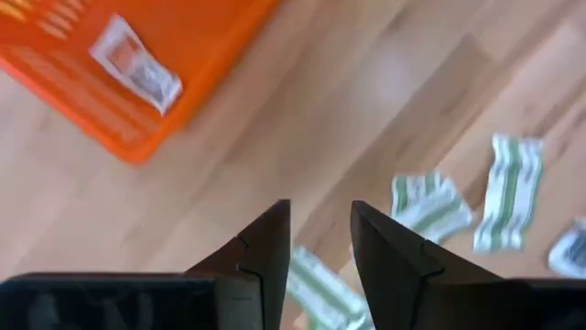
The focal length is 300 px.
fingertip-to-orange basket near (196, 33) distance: 0.15 metres
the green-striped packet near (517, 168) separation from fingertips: 0.17 metres
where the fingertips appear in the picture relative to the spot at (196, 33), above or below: below
